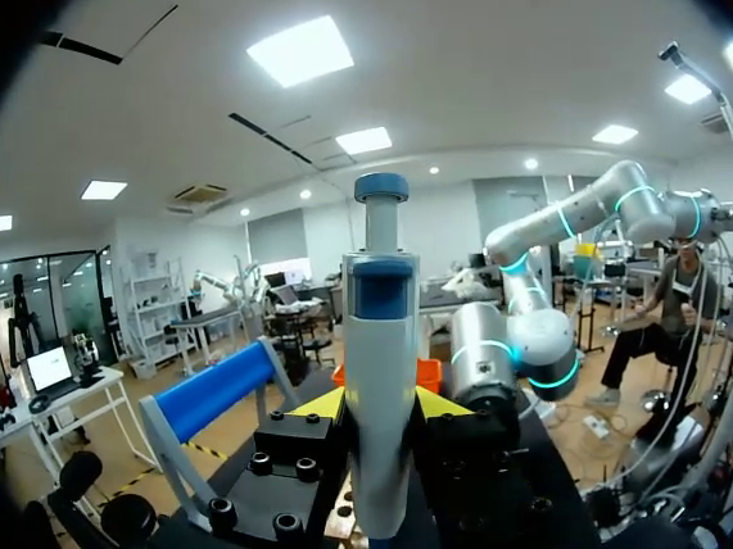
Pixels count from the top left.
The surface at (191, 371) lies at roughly 292.3 centimetres from the camera.
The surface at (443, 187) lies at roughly 522.0 centimetres from the camera.
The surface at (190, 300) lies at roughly 439.0 centimetres from the camera.
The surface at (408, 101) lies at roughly 227.9 centimetres from the camera.
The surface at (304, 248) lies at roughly 591.1 centimetres from the camera.
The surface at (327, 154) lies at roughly 340.7 centimetres from the camera.
